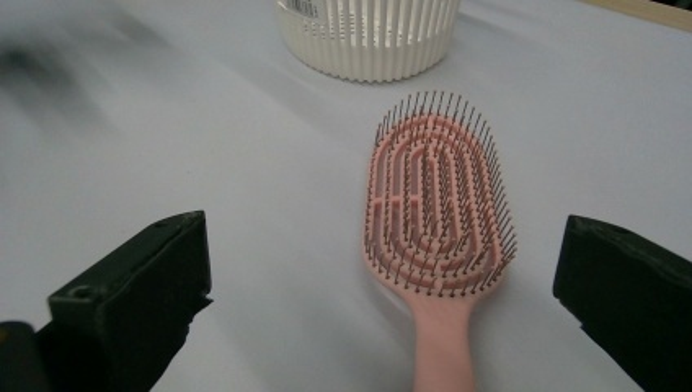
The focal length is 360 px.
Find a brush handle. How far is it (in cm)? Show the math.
Location: (443, 353)
Opposite edges: (417, 346), (469, 345)
Apparent span = √((469 - 417)² + (346 - 345)²) = 52 px
True span ≈ 2.0 cm
Depth = focal length · true span / apparent span = 360 · 2.0 / 52 = 13.8 cm
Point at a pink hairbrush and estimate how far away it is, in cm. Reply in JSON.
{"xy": [441, 242], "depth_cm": 16.8}
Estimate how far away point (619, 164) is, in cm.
20.9
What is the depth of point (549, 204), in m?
0.20
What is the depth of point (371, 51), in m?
0.24
